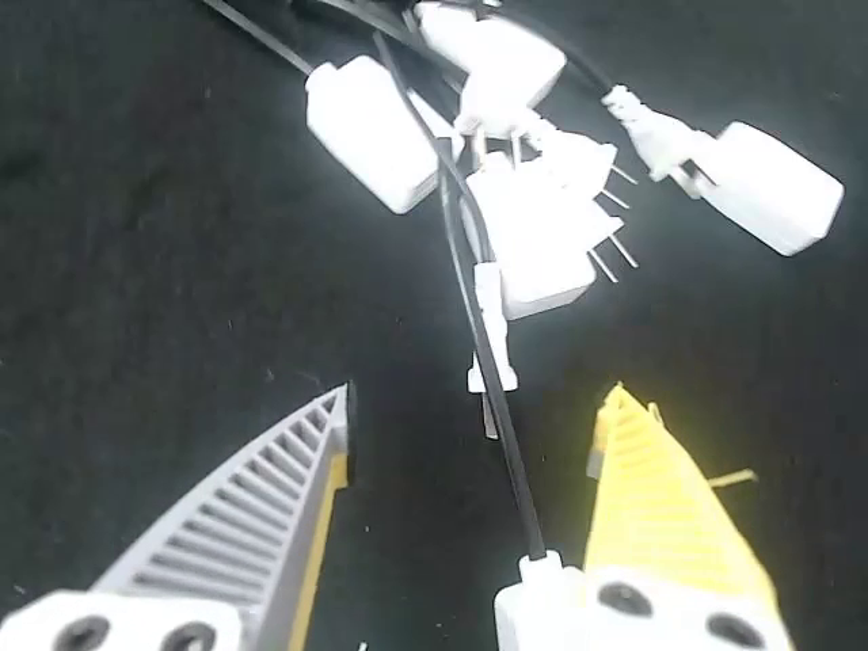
Measured across, the white socket block at column 360, row 118 comes to 3 cm.
Judging from the image, the white socket block at column 360, row 118 is about 6 cm long.
